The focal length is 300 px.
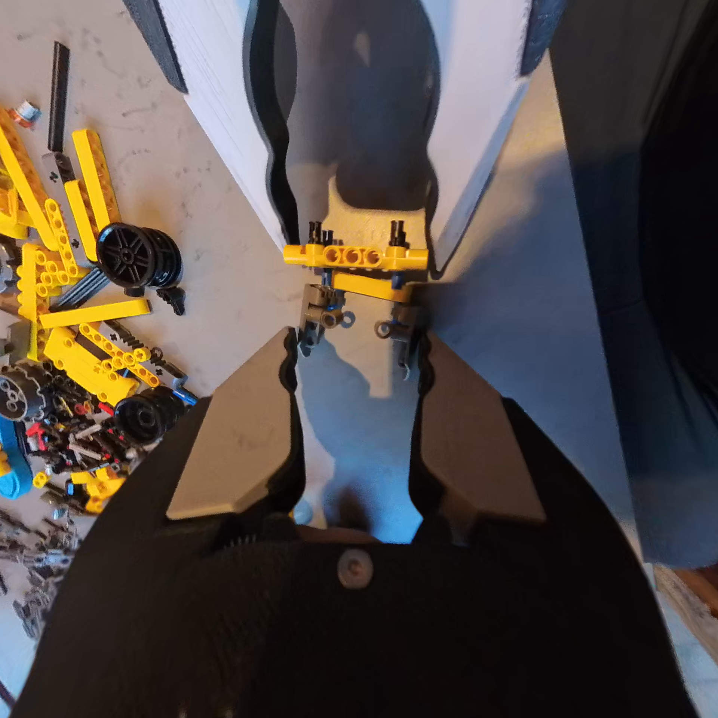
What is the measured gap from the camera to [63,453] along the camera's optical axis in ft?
0.655

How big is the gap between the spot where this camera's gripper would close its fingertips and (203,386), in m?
0.103

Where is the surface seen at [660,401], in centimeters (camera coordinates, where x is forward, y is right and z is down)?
(22.3, 22.3, 3.1)

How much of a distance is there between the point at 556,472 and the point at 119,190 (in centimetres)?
22.5

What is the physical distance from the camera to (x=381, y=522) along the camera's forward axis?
18.7 centimetres

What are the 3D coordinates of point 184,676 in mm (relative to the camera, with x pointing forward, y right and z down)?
(40, -23, 42)

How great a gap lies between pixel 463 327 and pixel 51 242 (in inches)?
8.88

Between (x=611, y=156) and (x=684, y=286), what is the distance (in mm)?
94

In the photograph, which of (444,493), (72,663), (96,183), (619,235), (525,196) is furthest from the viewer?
(619,235)

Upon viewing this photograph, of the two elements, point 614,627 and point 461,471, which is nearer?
point 614,627

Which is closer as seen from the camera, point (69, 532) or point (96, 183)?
point (96, 183)

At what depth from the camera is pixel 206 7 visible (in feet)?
0.232

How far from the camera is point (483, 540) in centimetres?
6.2

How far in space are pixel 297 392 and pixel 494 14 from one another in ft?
0.516

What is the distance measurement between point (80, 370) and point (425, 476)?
217mm

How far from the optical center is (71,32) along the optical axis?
14.2 cm

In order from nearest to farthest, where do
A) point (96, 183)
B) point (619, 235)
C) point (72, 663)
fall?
point (72, 663) < point (96, 183) < point (619, 235)

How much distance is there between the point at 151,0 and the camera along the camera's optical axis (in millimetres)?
71

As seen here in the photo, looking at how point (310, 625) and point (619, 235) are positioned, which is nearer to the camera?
point (310, 625)

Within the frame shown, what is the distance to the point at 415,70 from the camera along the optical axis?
0.415 ft

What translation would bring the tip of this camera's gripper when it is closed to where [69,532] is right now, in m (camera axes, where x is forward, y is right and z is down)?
(0.070, -0.214, 0.143)

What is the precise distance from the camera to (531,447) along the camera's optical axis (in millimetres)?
76

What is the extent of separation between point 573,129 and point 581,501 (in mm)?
235

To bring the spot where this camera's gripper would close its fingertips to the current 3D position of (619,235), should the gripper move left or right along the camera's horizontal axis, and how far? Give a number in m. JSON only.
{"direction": "right", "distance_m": 0.176}

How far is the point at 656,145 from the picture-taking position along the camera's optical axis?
186 millimetres

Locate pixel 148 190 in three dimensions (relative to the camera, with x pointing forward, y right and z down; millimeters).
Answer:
(156, -109, -88)

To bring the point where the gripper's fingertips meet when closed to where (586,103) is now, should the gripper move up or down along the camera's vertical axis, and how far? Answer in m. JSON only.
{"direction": "up", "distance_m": 0.144}
